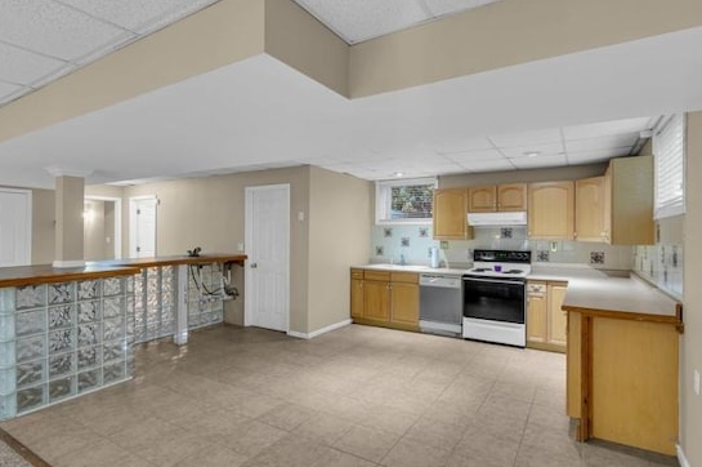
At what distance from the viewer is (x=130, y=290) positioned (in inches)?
155

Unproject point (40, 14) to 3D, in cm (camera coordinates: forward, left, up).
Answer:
(161, 130, 92)

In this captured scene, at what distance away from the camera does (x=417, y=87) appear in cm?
180

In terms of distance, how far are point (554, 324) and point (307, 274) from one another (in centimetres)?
307

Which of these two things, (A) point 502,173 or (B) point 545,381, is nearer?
(B) point 545,381

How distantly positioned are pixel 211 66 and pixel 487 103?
1378mm

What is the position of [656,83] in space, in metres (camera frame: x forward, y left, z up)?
(1.74, -1.38, 0.68)

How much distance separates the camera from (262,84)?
1.78 metres

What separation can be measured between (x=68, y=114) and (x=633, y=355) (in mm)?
3888

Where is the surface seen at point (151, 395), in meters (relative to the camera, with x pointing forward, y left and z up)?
(3.39, 1.73, -1.40)

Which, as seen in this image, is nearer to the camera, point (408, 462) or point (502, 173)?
point (408, 462)

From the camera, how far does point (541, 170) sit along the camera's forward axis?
5085 mm

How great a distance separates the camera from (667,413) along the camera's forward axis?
253 centimetres

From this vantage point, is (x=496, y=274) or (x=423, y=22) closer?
(x=423, y=22)

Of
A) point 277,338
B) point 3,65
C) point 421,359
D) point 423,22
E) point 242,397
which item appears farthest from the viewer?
point 277,338

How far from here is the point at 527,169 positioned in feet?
17.0

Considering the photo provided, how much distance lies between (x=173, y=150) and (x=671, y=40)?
328 centimetres

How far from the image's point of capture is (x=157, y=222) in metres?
6.77

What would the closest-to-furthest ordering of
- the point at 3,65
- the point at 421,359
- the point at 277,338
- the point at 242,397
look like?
the point at 3,65
the point at 242,397
the point at 421,359
the point at 277,338

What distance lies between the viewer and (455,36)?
167 cm

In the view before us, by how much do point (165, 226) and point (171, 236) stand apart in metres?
0.24

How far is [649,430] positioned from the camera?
2.57 meters

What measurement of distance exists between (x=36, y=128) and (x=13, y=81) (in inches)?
11.8
